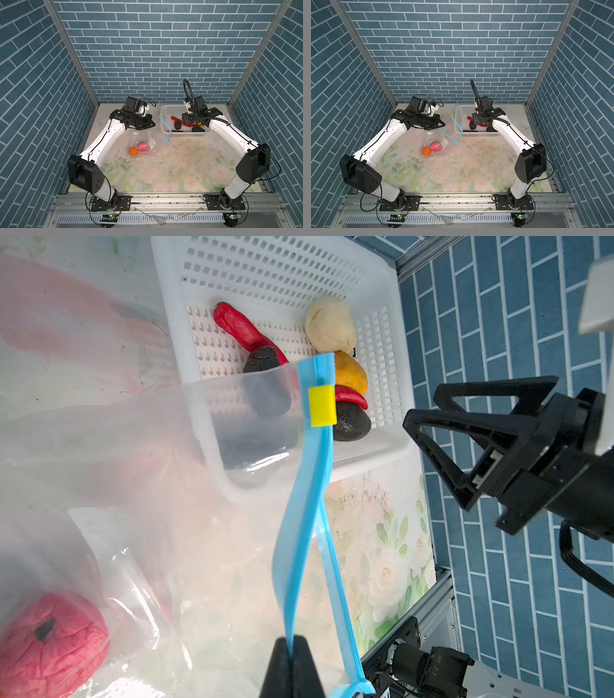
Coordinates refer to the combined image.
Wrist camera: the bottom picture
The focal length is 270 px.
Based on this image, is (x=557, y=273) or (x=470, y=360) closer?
(x=557, y=273)

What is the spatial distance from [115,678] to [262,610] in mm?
164

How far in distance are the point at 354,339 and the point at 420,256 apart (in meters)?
0.416

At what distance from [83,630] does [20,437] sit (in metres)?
0.159

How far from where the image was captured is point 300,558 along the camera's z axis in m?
0.097

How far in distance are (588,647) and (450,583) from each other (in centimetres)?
26.3

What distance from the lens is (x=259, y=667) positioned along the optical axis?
1.069 feet

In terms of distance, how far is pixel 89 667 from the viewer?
19.2 centimetres

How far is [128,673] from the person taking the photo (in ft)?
0.766

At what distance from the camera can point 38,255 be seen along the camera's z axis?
0.784ft

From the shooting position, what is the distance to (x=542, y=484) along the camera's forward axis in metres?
0.165

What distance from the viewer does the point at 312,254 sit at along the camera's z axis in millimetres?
347

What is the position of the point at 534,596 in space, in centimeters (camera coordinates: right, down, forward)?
(51.6, 27.6, 62.5)

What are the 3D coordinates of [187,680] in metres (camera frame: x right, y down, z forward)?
(-0.133, 0.222, 0.273)

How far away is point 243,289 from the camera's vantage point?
1.137ft

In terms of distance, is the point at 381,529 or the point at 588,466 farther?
the point at 381,529

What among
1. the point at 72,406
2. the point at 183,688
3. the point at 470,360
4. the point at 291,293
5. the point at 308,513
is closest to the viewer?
the point at 308,513
